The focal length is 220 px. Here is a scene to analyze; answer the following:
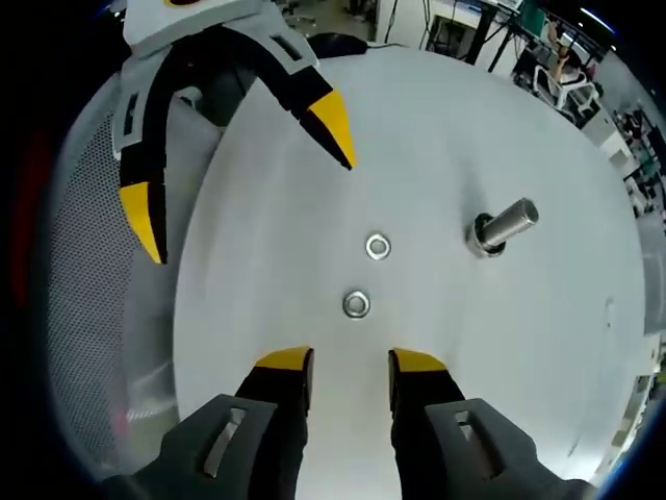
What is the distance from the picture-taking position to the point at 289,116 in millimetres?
201

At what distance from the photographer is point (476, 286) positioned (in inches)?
6.05

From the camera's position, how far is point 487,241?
143 millimetres

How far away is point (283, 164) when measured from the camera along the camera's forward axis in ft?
0.60

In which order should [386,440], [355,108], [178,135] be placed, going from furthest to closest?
[355,108], [178,135], [386,440]

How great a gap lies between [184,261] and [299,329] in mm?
120

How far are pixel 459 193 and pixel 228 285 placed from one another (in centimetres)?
21.2

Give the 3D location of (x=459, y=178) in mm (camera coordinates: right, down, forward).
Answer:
(113, -72, 179)

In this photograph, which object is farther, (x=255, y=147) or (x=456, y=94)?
(x=456, y=94)

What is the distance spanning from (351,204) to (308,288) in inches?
2.84

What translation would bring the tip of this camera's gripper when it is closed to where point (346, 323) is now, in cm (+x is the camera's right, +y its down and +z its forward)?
(0.0, -1.4, 2.4)

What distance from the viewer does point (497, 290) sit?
0.15 meters

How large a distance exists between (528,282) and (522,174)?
0.13 meters

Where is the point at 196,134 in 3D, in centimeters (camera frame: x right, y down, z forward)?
(-15.4, -12.8, 17.5)

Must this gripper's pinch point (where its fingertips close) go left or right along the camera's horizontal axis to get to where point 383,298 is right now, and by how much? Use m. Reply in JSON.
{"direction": "right", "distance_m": 0.027}

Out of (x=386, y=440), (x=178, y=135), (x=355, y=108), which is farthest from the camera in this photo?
(x=355, y=108)

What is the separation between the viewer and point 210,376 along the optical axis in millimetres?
138

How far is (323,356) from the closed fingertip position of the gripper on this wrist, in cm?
2.6

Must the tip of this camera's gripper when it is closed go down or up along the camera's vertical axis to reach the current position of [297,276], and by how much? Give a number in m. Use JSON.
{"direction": "up", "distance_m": 0.046}

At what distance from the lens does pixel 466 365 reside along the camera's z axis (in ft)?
0.45

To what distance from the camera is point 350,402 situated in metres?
0.13

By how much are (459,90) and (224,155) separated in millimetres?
326

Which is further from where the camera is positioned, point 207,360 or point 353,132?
point 353,132

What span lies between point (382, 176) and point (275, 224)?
0.10m

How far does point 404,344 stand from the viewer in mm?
144

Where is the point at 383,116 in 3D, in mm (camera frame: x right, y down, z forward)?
(46, -146, 198)

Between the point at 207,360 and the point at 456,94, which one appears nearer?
the point at 207,360
